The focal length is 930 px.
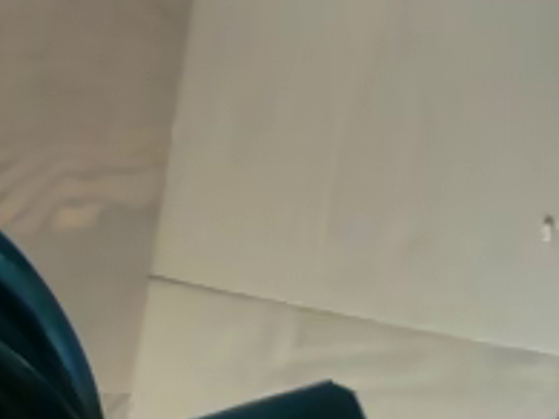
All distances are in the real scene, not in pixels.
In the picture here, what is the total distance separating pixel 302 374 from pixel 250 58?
317 millimetres

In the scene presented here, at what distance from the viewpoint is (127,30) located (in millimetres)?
785

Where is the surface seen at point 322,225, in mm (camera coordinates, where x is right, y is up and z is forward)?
(38, -17, 933)

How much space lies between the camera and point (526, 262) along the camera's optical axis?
0.898 metres

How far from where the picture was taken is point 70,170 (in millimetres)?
713

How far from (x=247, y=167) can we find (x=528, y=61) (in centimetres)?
27.1

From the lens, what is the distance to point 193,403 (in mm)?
963

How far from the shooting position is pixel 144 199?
0.906 meters

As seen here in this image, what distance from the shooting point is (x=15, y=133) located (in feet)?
1.992

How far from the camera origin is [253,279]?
0.947 meters

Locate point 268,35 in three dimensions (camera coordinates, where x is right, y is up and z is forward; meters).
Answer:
(-0.016, 0.168, 0.937)

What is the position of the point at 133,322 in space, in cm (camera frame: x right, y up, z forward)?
(-14.9, -11.5, 93.1)

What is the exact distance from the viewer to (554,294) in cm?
89.4

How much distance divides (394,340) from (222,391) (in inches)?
7.12

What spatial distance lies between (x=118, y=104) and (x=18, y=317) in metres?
0.723

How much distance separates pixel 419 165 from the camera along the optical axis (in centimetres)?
91.2
